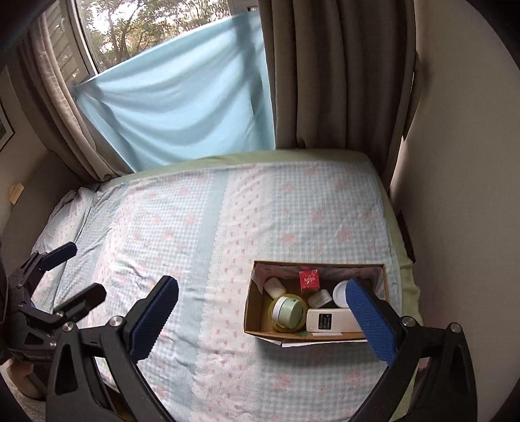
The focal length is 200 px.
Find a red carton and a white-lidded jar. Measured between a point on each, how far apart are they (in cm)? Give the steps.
Red carton: at (308, 279), depth ≈ 41.5 cm
White-lidded jar: at (339, 292), depth ≈ 42.7 cm
Offset in the image plane ≈ 9.3 cm
Depth offset = 42.7 - 41.5 = 1.2 cm
Distance = √(offset in the image plane² + depth offset²) = √(9.3² + 1.2²) = 9.4 cm
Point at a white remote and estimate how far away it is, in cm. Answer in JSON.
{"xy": [328, 319], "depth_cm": 39.1}
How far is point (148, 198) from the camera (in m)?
0.82
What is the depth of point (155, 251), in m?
0.65
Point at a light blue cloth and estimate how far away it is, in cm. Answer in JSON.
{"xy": [181, 104], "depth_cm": 86.1}
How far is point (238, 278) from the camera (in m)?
0.56
